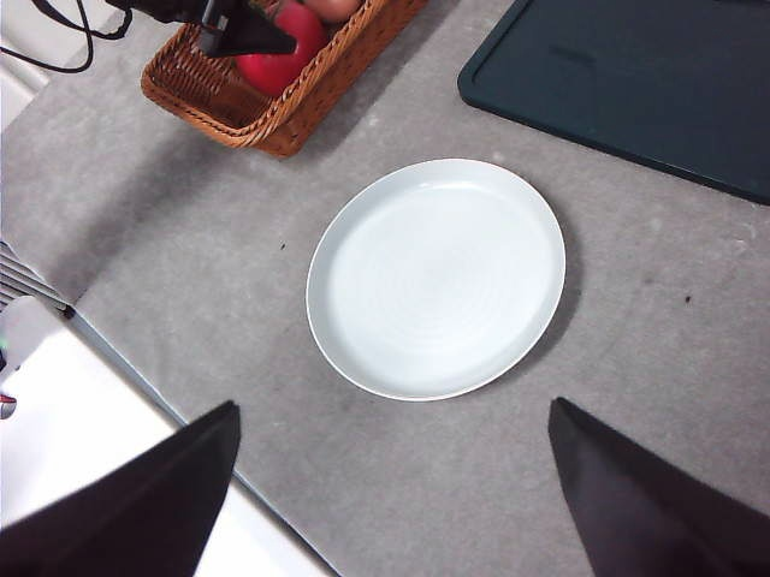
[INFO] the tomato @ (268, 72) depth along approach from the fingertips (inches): 16.6
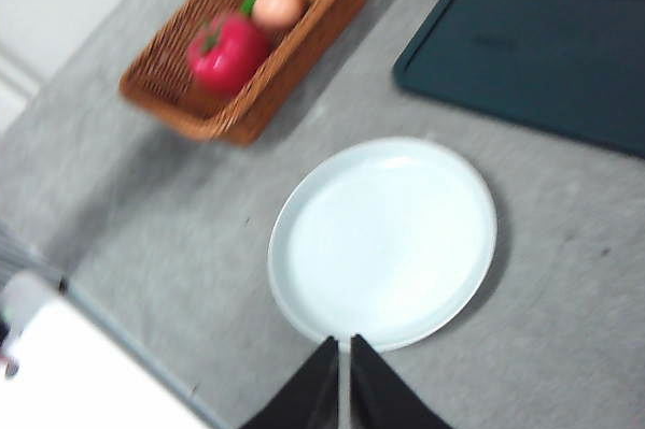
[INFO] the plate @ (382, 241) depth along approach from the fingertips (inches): 10.3
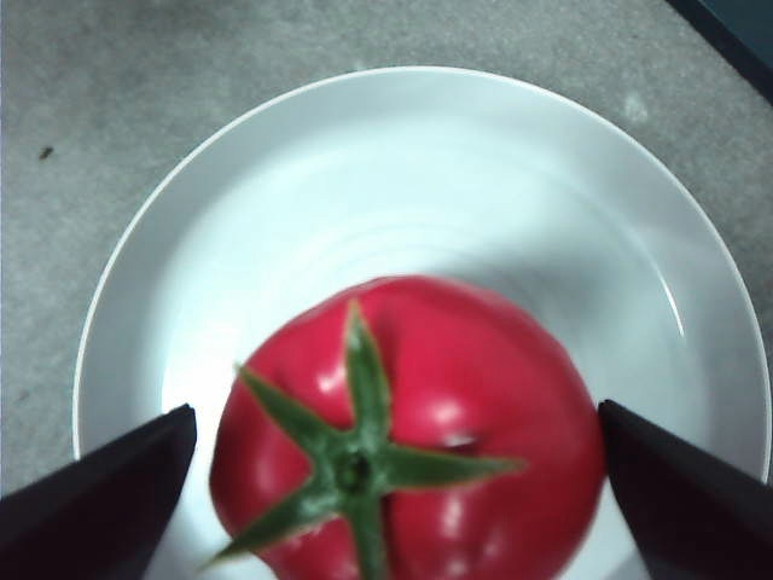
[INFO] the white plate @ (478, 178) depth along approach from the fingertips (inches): 2.6
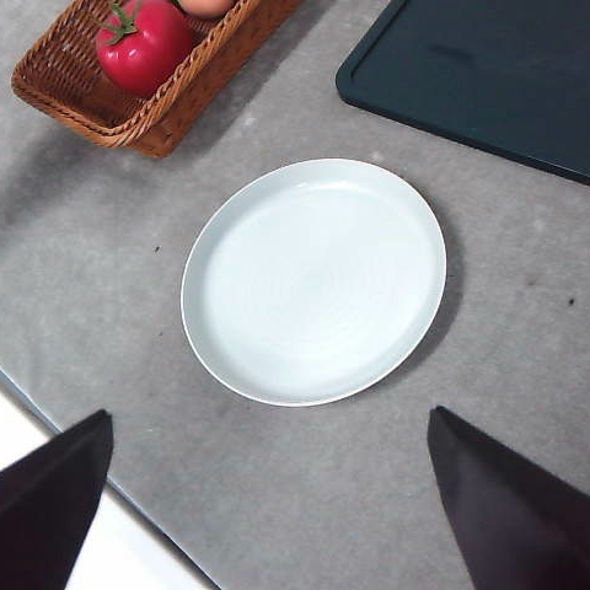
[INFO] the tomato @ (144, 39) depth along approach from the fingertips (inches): 16.6
